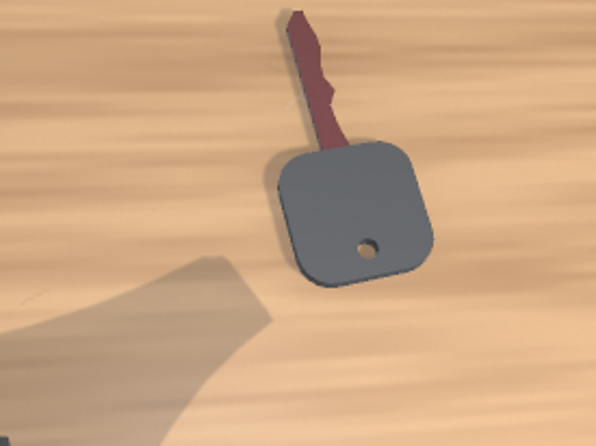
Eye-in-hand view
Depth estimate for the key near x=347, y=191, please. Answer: about 6.7 inches
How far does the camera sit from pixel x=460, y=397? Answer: about 6.4 inches
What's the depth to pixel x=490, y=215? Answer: about 6.9 inches
